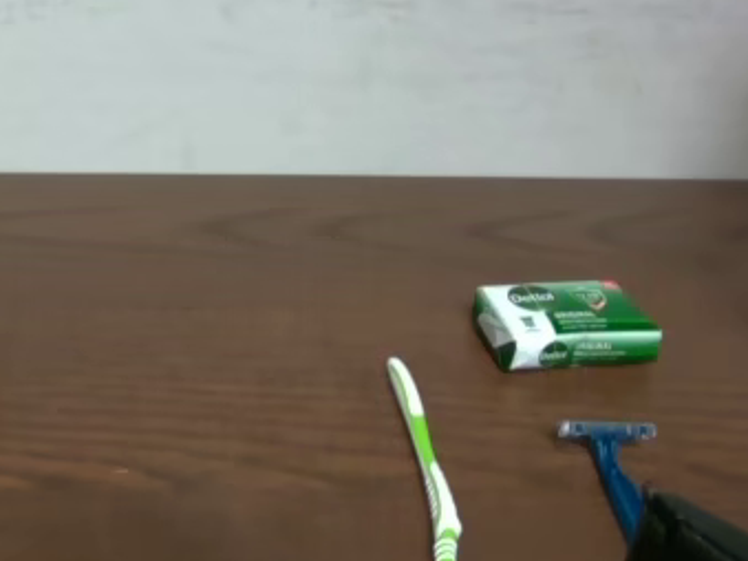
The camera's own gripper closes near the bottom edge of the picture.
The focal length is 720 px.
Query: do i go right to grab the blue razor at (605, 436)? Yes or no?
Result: yes
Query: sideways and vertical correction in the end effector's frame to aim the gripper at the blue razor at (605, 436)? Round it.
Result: right 16 cm, down 14 cm
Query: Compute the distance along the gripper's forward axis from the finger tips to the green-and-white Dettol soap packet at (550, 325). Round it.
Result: approximately 26 cm
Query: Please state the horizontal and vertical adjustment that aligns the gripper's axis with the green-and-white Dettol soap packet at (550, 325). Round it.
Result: right 15 cm, down 12 cm
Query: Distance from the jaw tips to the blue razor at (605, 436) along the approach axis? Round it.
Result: approximately 20 cm
